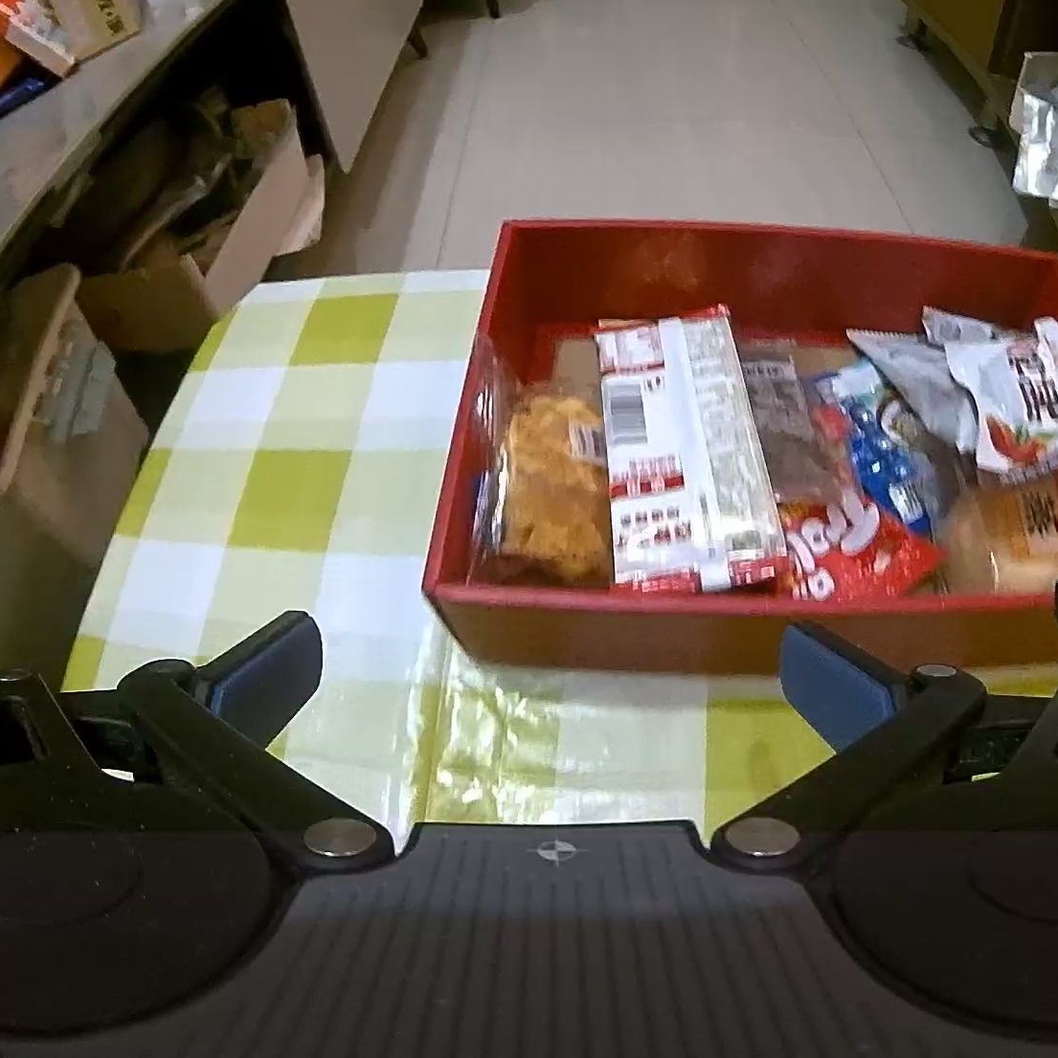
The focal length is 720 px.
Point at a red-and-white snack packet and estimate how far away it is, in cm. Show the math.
Location: (692, 502)
Opposite edges: (608, 469), (759, 441)
Apparent size = sqrt((759 - 608)^2 + (469 - 441)^2) = 154 px
True size ≈ 5.6 cm
Distance from the camera = focal length * true size / apparent size = 720 * 5.6 / 154 = 26.2 cm
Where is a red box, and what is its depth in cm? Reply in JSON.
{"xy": [559, 278], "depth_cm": 33.9}
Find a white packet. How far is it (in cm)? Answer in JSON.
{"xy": [1048, 412], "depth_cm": 21.4}
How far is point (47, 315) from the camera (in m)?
0.39
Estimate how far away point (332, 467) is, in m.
0.33
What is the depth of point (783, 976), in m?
0.04
